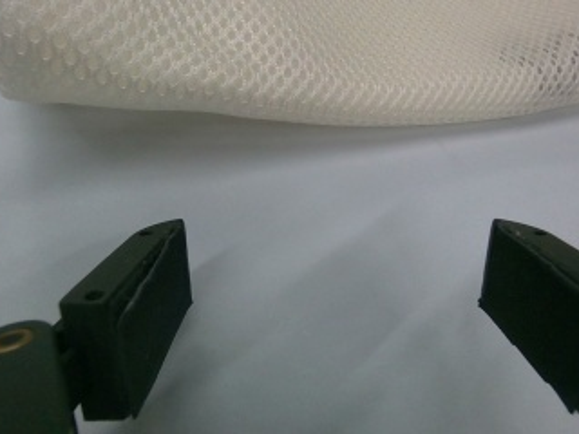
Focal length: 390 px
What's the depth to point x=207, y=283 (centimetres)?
12.0 cm.
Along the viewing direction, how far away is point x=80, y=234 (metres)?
0.120 m.
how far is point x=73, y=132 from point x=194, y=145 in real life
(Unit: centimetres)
4.1 cm.
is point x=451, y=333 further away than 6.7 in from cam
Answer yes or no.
No.
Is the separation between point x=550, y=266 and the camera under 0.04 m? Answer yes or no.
No.
